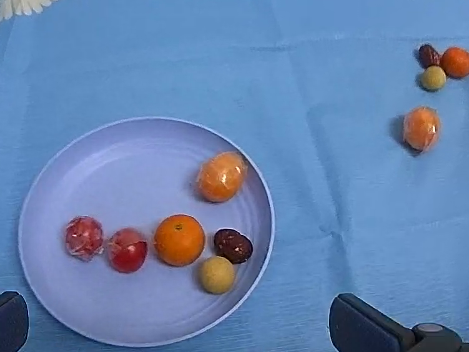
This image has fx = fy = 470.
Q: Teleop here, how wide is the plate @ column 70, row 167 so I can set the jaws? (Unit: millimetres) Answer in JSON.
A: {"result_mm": 202}
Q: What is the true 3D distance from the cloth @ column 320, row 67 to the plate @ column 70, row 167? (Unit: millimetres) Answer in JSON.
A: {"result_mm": 273}
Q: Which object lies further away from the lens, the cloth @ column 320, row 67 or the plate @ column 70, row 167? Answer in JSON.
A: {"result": "cloth"}
